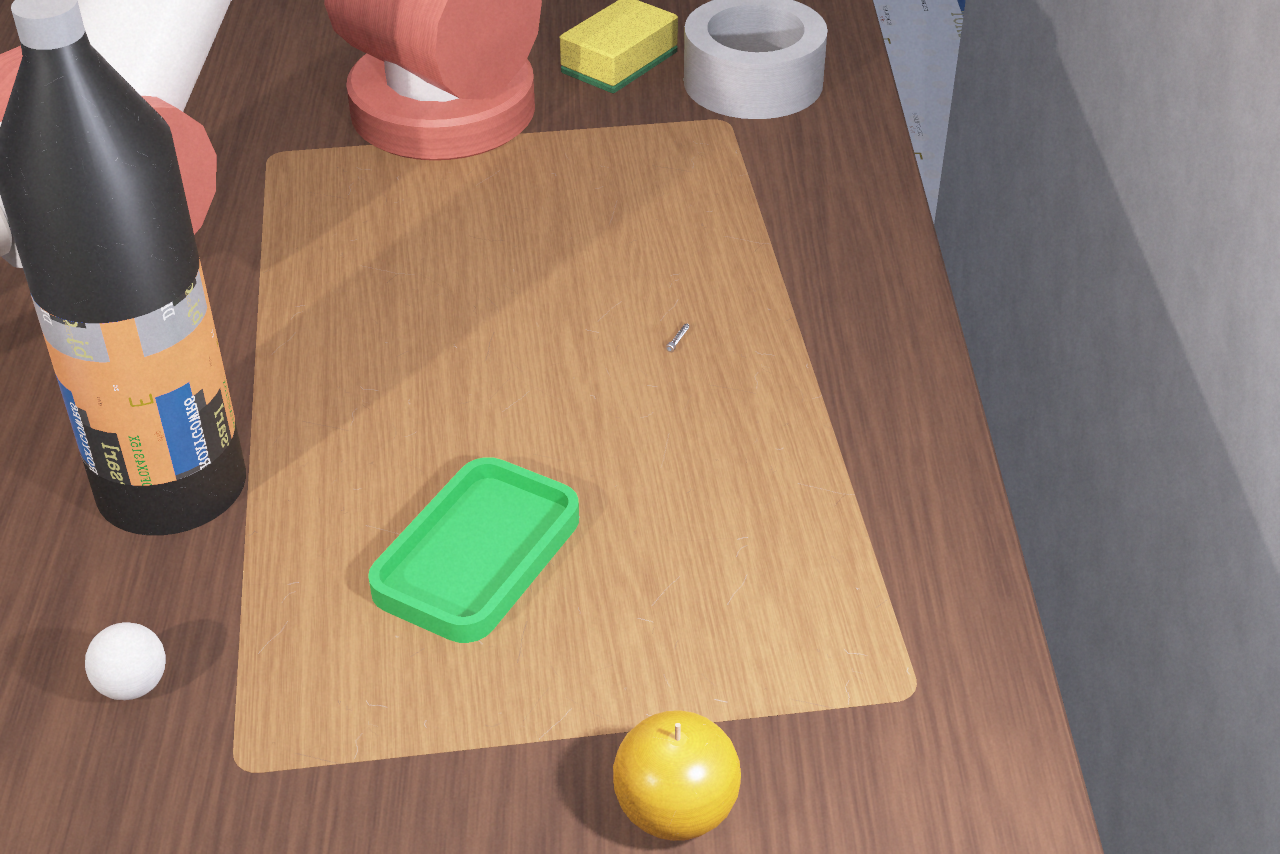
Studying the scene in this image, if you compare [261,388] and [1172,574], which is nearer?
[261,388]

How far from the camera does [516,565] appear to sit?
93.0 cm

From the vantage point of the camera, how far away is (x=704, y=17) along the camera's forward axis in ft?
4.29

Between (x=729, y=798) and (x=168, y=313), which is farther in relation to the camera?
(x=168, y=313)

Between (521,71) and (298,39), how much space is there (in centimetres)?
22.7

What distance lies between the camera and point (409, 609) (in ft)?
2.94

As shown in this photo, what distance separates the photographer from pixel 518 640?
2.930 ft

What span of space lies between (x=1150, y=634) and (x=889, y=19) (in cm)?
196.7

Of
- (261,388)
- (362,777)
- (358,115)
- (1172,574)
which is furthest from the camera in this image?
(1172,574)

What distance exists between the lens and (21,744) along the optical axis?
33.17 inches

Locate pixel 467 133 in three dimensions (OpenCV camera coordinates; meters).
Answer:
(-0.128, -0.217, 1.229)

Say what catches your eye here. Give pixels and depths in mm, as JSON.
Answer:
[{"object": "ball", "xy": [125, 661], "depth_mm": 838}]

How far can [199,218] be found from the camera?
3.442 feet

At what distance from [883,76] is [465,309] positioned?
0.44 meters

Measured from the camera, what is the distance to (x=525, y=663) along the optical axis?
881 millimetres

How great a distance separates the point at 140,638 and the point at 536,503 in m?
0.24

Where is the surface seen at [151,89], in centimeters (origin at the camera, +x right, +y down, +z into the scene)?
(-29.5, -20.4, 100.2)

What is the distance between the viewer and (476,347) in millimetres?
1079
